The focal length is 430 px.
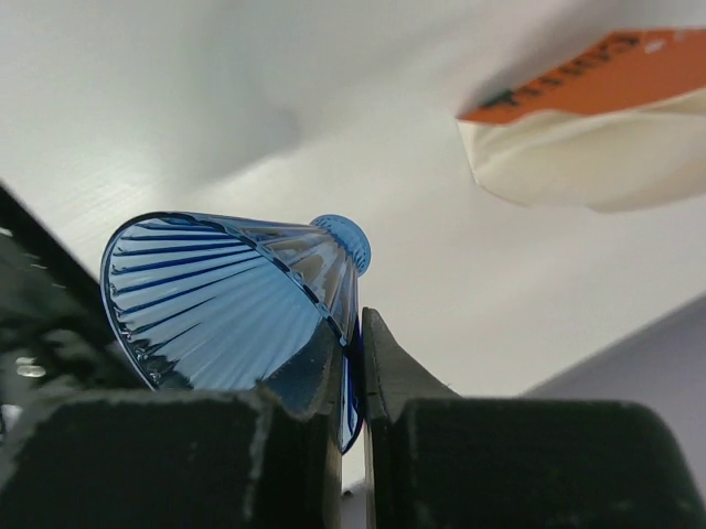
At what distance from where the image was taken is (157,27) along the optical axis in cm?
21.8

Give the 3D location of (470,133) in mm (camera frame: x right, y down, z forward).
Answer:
(75, -90, 288)

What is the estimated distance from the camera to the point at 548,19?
0.896 ft

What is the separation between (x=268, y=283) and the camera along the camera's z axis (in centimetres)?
18.0

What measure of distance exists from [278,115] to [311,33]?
4.8 cm

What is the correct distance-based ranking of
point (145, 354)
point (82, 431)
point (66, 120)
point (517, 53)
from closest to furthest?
1. point (82, 431)
2. point (145, 354)
3. point (66, 120)
4. point (517, 53)

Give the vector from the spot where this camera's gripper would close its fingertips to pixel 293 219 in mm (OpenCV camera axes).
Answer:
(-42, -49, 143)

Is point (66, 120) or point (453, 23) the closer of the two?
point (66, 120)

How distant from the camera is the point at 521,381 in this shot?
1.502ft

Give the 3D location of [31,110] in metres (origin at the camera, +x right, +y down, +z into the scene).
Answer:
(-0.169, -0.081, 0.221)

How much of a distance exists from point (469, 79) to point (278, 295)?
19.6 centimetres

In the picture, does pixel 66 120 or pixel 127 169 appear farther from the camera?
pixel 127 169

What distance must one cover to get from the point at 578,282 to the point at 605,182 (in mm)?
184

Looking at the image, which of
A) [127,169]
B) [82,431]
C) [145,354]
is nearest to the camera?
[82,431]

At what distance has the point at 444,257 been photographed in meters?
0.345

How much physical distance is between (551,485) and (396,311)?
1.082 ft

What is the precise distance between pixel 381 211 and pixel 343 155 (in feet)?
0.164

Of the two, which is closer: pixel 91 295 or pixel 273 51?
pixel 273 51

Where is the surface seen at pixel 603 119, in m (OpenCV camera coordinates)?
(0.123, -0.074, 0.213)

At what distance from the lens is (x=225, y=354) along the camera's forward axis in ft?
0.567

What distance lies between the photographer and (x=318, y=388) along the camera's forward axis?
0.263 feet

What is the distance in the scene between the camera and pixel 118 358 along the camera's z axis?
30.9 centimetres

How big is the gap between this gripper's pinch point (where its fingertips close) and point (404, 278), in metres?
0.199

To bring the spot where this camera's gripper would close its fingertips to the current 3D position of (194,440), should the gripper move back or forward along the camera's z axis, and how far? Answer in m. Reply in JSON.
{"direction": "back", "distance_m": 0.117}

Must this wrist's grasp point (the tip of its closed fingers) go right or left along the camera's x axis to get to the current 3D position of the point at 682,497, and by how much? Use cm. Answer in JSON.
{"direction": "right", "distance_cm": 2.4}

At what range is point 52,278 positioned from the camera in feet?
0.871

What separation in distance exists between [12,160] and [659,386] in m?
0.641
